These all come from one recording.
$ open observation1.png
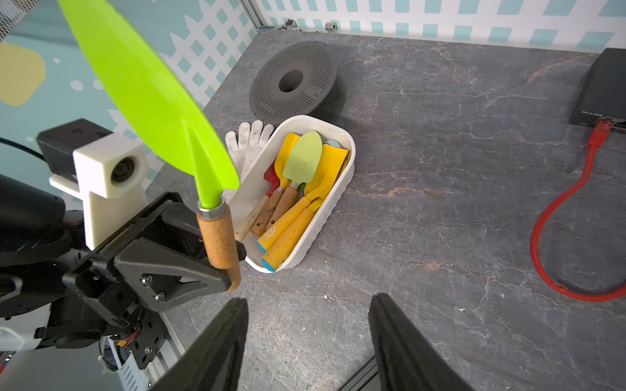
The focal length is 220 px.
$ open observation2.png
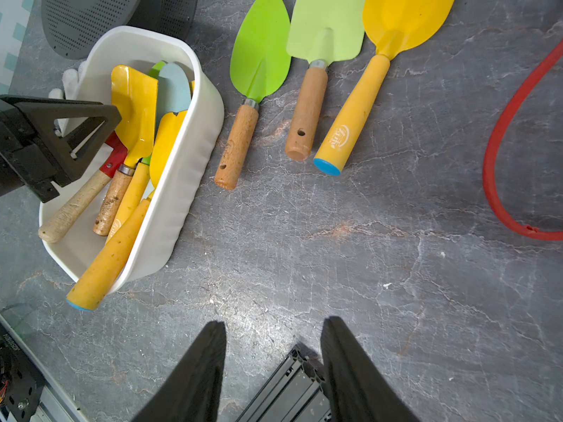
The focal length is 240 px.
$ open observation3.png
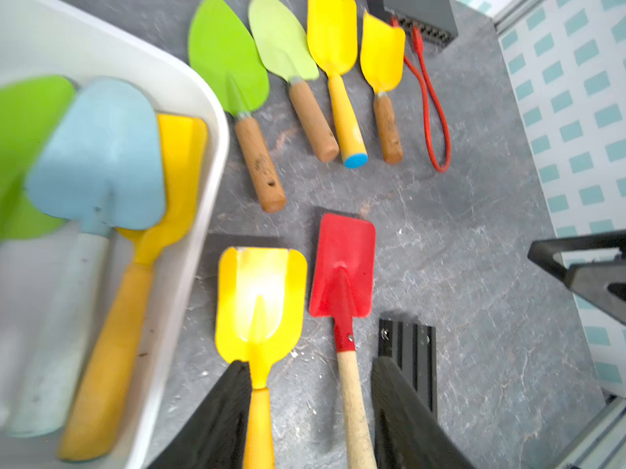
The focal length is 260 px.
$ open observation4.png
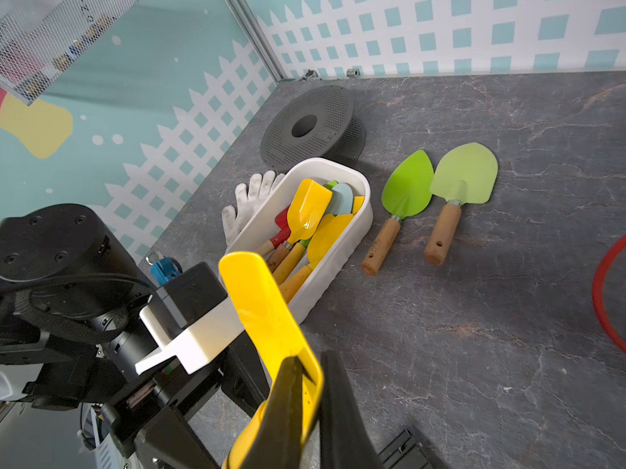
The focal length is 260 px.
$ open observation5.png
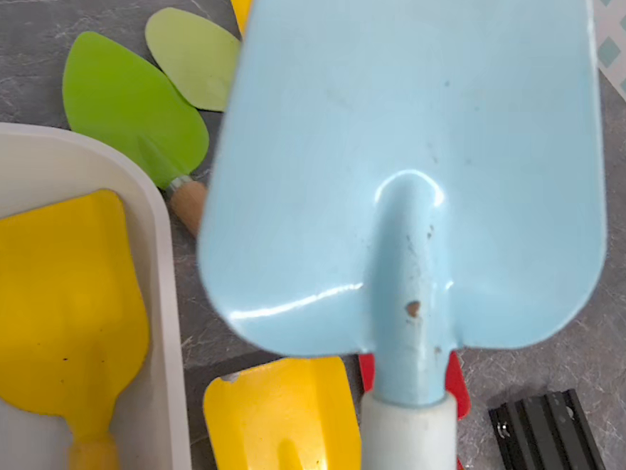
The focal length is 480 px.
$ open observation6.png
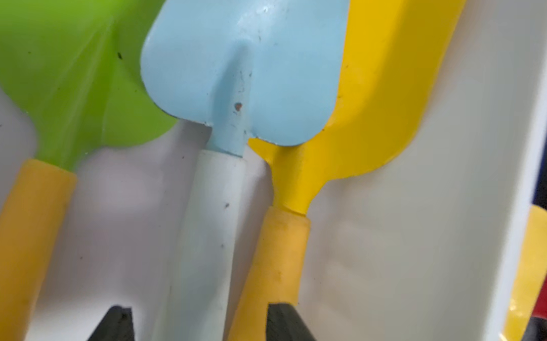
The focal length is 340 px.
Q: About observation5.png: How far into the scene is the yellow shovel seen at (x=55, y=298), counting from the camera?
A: 9.5 in.
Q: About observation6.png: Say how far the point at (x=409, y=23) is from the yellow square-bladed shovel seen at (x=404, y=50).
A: 0.3 in.
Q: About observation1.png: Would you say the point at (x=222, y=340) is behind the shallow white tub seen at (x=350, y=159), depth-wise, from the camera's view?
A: No.
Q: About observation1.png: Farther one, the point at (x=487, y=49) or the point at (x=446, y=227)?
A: The point at (x=487, y=49).
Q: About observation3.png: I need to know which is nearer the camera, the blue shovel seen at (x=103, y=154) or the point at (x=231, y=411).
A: The point at (x=231, y=411).
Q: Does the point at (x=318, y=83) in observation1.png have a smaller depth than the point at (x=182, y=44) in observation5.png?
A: No.
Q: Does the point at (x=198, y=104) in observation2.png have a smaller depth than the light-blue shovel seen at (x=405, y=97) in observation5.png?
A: No.
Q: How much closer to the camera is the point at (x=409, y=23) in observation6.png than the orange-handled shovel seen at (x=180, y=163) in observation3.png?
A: 2.5 in.
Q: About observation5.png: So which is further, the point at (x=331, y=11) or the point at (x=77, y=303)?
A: The point at (x=77, y=303).
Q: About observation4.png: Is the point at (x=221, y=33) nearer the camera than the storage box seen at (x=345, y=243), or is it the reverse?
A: The storage box seen at (x=345, y=243).
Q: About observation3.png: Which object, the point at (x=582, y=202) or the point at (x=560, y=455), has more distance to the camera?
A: The point at (x=582, y=202).
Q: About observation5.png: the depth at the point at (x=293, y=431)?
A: 9.3 in.
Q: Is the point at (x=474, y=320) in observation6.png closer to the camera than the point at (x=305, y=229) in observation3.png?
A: Yes.
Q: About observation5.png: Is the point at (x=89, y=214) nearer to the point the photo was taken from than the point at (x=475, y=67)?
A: No.
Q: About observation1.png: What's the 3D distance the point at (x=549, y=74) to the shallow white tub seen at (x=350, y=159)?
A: 13.0 in.
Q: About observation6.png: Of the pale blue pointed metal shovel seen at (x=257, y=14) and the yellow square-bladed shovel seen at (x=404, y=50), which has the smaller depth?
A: The pale blue pointed metal shovel.
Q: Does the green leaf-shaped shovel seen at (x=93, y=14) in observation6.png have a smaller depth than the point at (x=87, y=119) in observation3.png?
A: Yes.
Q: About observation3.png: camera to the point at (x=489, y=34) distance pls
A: 20.8 in.
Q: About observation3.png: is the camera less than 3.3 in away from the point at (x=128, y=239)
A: No.
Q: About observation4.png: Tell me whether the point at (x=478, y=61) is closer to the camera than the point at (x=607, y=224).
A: No.
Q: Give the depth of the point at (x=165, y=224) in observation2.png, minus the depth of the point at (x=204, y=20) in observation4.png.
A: -16.2 in.
